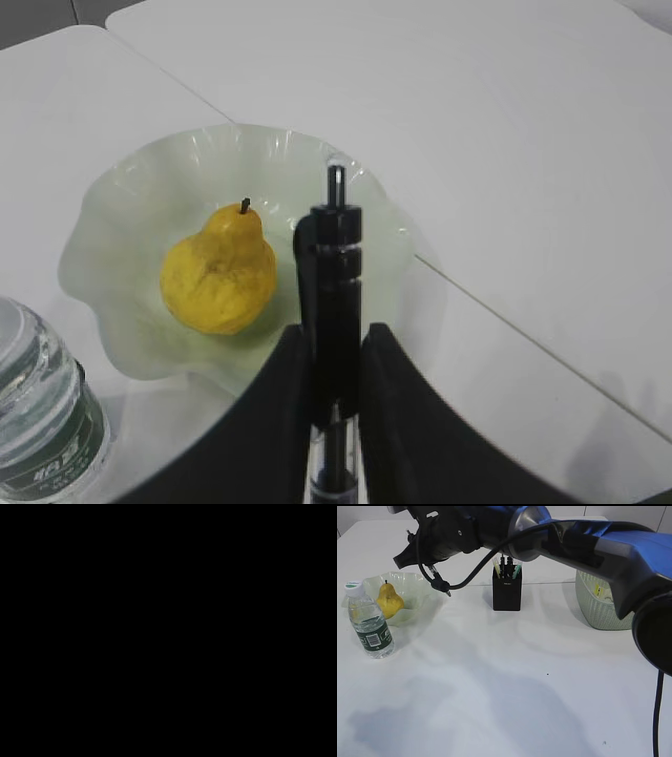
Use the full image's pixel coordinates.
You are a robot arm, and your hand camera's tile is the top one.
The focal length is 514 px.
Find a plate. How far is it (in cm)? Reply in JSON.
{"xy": [126, 201], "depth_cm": 36.1}
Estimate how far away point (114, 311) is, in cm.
30.5
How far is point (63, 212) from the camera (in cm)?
39.9
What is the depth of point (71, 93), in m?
0.487
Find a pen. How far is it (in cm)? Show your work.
Position in the image: (334, 284)
Edge pixels: (303, 334), (360, 334)
Apparent size = 360 - 303 = 57 px
Real size: about 1.2 cm
Depth = focal length * real size / apparent size = 514 * 1.2 / 57 = 10.8 cm
